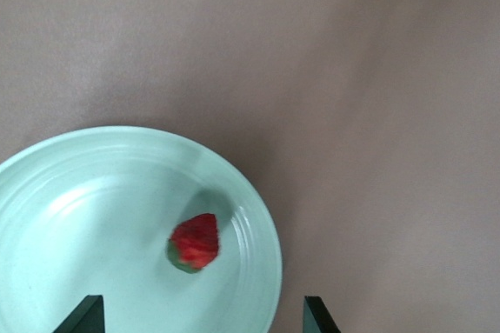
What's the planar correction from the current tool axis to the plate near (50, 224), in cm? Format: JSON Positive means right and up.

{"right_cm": -9.6, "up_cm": 2.9}

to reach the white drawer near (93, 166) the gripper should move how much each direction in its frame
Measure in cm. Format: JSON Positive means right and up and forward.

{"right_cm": null, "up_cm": null, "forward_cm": null}

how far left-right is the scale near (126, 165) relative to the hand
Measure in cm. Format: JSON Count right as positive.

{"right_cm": null}

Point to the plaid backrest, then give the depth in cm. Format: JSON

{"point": null, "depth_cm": null}

